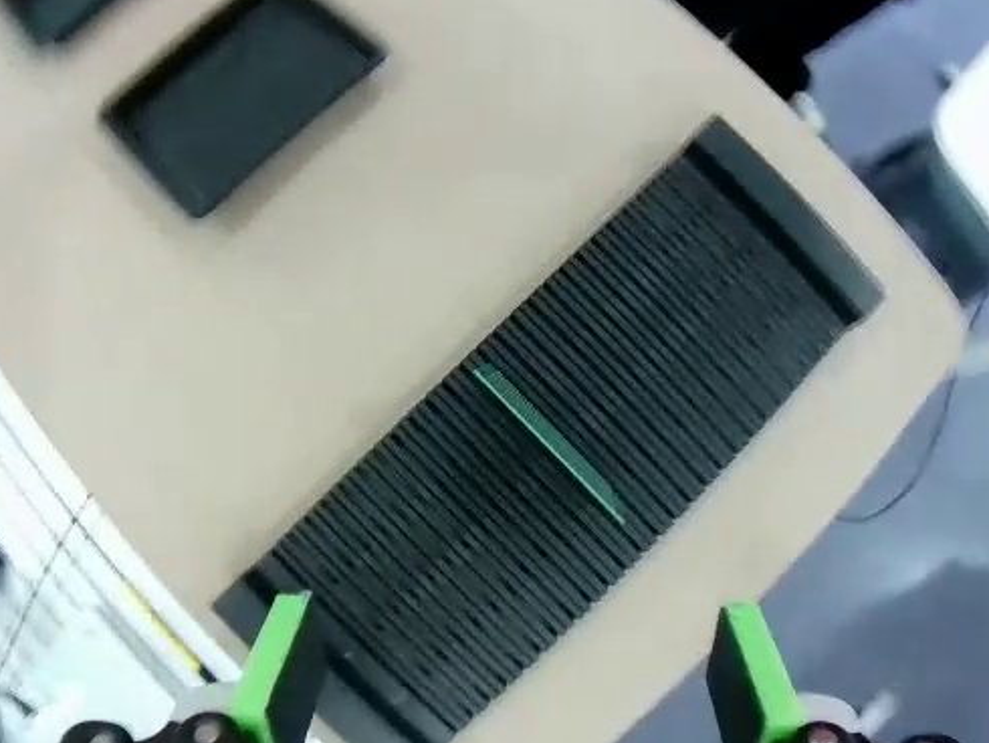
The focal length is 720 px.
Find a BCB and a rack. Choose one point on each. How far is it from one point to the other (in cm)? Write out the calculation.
BCB: at (547, 441), depth ≈ 46.9 cm
Rack: at (669, 315), depth ≈ 48.3 cm
Offset in the image plane ≈ 11.9 cm
Depth offset = 48.3 − 46.9 = 1.4 cm
Straight-line distance = √(offset in the image plane² + depth offset²) = √(11.9² + 1.4²) = 12.0 cm
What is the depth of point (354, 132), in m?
0.496
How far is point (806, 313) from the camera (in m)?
0.489
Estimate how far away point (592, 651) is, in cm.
48.4
